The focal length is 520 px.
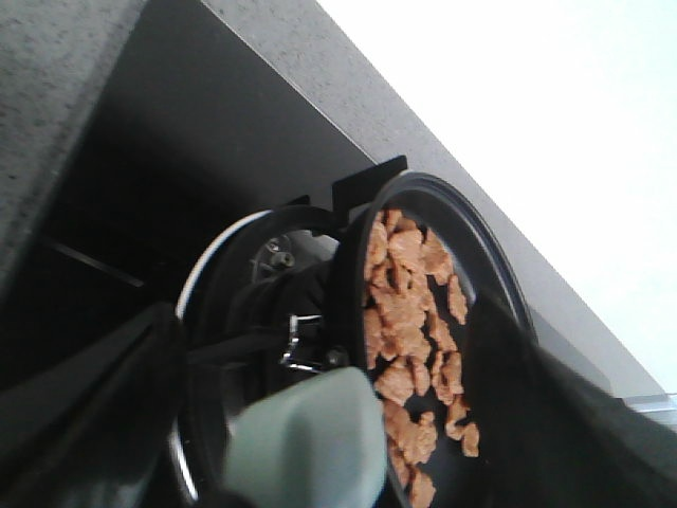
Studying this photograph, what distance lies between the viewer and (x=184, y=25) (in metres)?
0.27

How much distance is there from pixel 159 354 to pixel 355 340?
8.3 cm

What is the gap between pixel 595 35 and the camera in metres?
0.39

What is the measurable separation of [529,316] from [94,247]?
0.734 feet

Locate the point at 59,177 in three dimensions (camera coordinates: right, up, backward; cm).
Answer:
(-10.5, 2.0, -19.7)

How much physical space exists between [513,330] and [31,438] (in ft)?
0.25

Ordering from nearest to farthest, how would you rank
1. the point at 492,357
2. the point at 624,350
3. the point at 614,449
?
the point at 614,449 → the point at 492,357 → the point at 624,350

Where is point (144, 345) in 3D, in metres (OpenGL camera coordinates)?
(-0.033, -0.019, -0.088)

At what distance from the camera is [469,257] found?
28.2cm

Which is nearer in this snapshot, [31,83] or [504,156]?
[31,83]

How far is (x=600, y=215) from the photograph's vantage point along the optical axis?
22.69 inches

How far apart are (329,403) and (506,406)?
1.27 inches

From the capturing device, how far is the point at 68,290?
18.5 cm

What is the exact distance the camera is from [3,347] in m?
0.17

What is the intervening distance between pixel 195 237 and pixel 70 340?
0.235 feet

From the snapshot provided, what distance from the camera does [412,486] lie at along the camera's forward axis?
0.19 metres

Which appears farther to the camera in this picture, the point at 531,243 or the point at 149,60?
the point at 531,243

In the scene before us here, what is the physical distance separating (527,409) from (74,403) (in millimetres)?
69

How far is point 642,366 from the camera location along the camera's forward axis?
3.046ft

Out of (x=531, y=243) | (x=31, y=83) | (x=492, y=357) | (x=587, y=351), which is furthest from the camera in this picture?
(x=587, y=351)

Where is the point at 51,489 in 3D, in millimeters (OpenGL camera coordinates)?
(-34, -31, -62)

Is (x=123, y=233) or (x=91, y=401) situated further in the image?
(x=123, y=233)

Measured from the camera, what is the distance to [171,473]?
0.19m
